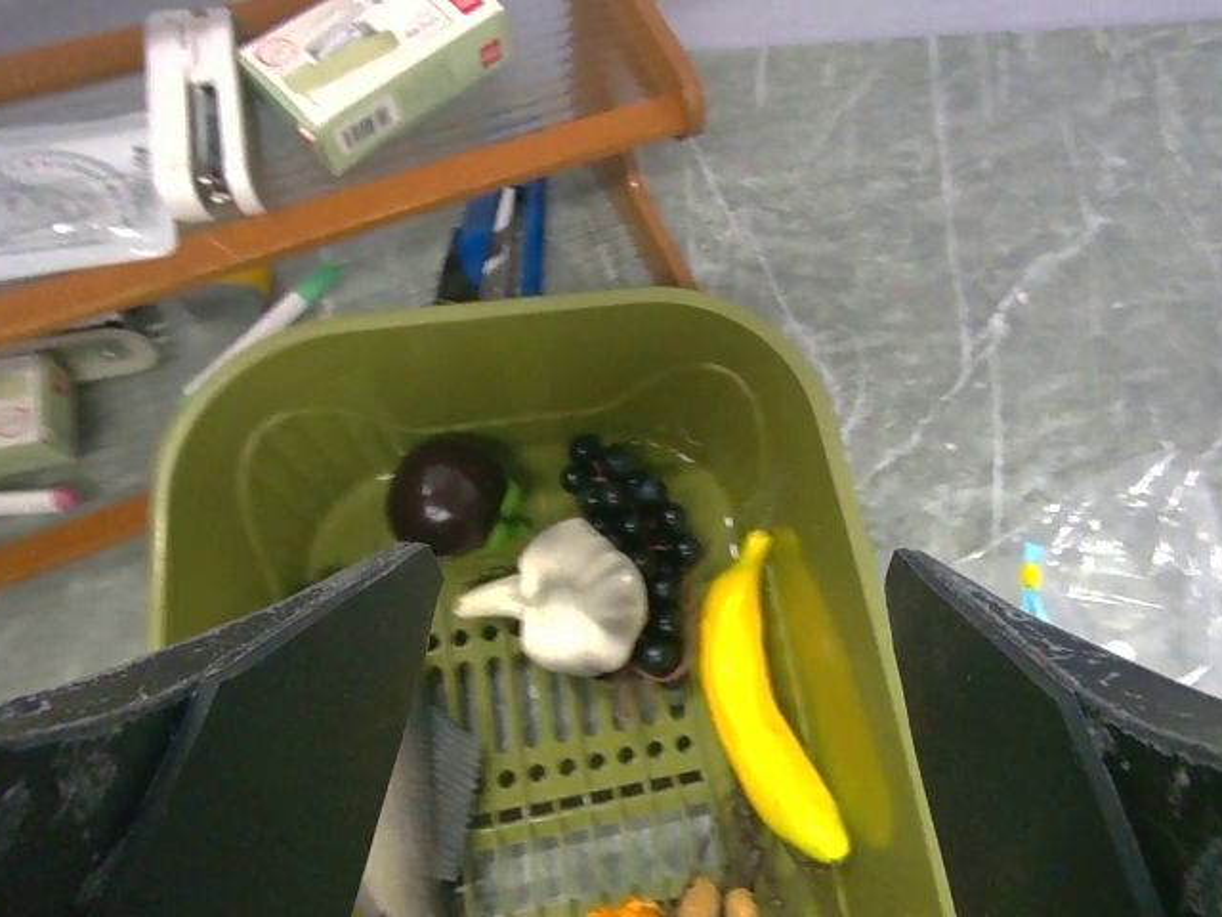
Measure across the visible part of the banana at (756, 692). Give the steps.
True size ≈ 14.0 cm
Endpoints: (725, 572), (798, 850)
Apparent size = √((798 - 725)² + (850 - 572)²) = 287 px
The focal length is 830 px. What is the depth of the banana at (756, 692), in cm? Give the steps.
Depth = focal length · true size / apparent size = 830 · 14.0 / 287 = 40.5 cm
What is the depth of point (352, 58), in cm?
36.9
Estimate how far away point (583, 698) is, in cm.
45.4
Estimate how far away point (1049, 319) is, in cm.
60.7
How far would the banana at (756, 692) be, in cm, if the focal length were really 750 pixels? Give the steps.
Depth = focal length · true size / apparent size = 750 · 14.0 / 287 = 36.6 cm
